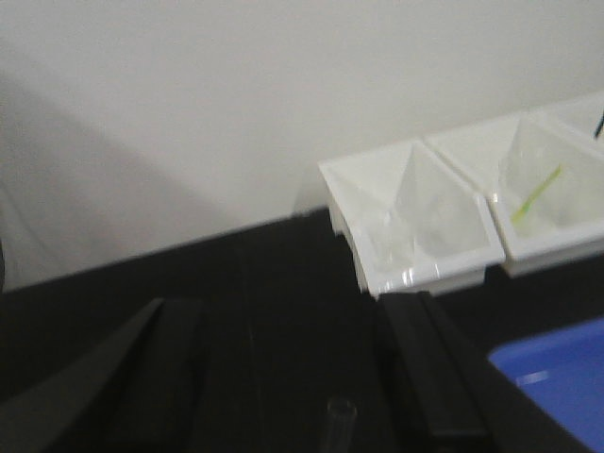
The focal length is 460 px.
Prompt: I need the actual distance from the black tabletop at (264,284) to pixel (461,266), not the on-screen one.
Response: Just about 27.0 cm.

Prompt: Compute the depth difference, the black tabletop at (264,284) minus pixel (262,381).
Response: Something like 13.4 cm.

Prompt: Can you tell me which is farther away, pixel (343,353) or pixel (206,274)?
Response: I think pixel (206,274).

Prompt: Please tell me the depth of pixel (461,266) as seen from the camera.
Response: Close to 51.9 cm.

Prompt: What distance separates pixel (573,388) from the camera?
Response: Looks like 43.7 cm.

